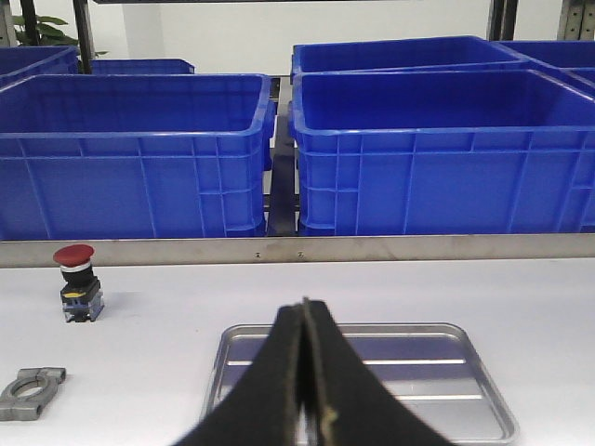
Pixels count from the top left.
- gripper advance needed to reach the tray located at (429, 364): 0.247 m
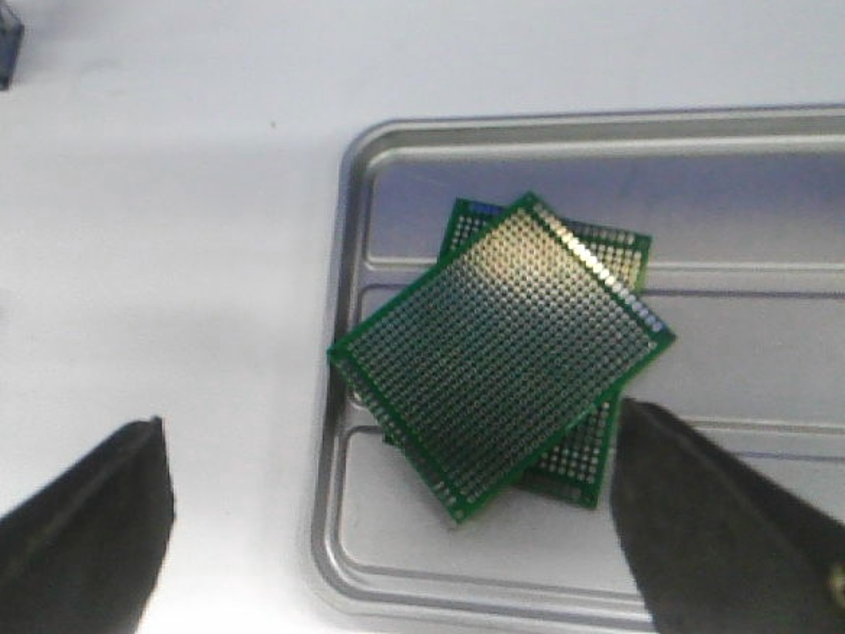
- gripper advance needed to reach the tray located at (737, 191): 0.118 m
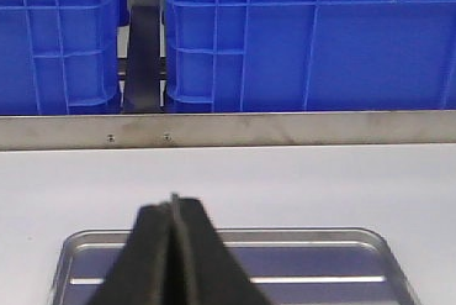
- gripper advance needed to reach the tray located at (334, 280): 0.251 m
